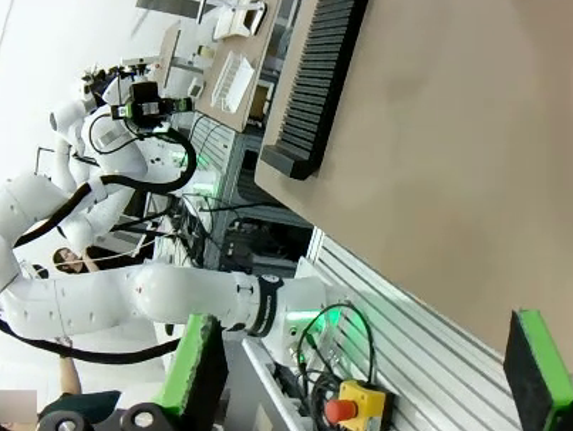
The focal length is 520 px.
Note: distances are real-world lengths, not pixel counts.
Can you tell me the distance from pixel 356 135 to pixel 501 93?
29.7cm

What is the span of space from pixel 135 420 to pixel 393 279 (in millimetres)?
531

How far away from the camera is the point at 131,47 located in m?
4.716

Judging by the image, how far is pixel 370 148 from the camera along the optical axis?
71.7cm

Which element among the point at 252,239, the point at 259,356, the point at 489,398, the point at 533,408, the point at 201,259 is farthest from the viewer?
the point at 252,239

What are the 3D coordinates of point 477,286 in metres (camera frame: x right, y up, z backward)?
(0.188, -0.073, -0.482)

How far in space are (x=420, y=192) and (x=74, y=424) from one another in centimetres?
53.4

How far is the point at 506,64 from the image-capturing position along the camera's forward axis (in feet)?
1.575

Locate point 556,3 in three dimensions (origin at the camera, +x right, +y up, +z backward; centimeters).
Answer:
(26.2, 20.7, -42.0)

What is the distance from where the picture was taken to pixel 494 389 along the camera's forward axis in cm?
62.2

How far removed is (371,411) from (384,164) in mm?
409

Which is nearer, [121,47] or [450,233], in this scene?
[450,233]

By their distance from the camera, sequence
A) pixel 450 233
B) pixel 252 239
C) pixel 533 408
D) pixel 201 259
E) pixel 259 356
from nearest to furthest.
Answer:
pixel 533 408 < pixel 450 233 < pixel 259 356 < pixel 201 259 < pixel 252 239

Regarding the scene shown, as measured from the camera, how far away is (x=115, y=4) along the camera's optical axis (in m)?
4.544

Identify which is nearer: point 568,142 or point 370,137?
point 568,142

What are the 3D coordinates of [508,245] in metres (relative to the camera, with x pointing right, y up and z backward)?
(0.207, -0.030, -0.448)

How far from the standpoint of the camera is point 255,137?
6.665 feet

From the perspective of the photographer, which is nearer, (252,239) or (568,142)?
(568,142)

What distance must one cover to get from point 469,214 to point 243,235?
2144mm

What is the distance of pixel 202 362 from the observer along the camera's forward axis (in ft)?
0.469

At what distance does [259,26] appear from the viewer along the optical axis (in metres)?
1.965

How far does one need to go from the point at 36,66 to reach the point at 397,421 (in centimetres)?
486.9

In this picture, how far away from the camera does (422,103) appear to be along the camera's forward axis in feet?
2.011
